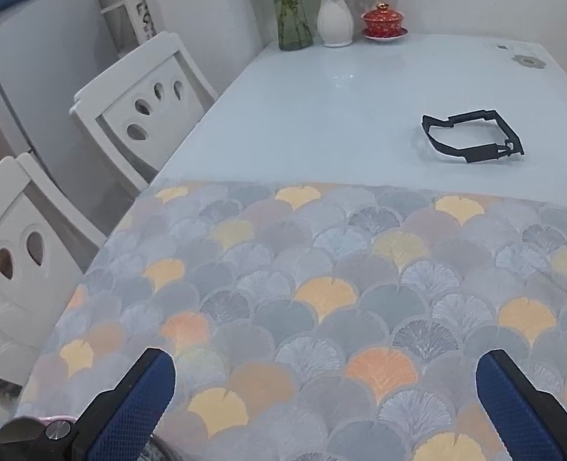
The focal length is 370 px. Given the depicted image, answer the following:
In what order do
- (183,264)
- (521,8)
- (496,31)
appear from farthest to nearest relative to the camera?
(496,31) → (521,8) → (183,264)

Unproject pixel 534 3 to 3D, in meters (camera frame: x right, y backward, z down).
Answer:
(0.626, -0.650, -0.606)

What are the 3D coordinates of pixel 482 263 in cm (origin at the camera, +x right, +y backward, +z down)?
(19.4, -32.1, 3.1)

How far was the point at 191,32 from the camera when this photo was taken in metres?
0.83

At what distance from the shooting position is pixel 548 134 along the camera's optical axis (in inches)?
17.85

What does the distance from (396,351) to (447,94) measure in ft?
1.62

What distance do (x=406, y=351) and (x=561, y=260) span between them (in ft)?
0.64

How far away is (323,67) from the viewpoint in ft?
2.47

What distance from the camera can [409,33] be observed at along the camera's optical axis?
847 millimetres

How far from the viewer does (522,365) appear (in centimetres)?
24.2

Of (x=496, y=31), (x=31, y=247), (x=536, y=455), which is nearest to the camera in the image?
(x=536, y=455)

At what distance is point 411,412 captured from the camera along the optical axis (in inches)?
9.68

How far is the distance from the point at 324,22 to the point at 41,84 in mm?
808

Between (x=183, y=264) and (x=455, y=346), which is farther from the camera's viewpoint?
(x=183, y=264)

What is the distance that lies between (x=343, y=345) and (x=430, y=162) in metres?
0.28

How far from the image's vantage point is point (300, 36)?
2.822 feet

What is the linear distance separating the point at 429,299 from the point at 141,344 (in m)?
0.29

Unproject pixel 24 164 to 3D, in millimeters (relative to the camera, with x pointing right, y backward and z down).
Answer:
(-410, -466, -106)

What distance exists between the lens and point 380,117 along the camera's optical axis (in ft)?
1.83

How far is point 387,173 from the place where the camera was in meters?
0.46

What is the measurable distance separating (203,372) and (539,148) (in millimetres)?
527

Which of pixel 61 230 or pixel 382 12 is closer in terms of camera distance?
pixel 61 230

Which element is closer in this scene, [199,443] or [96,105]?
[199,443]
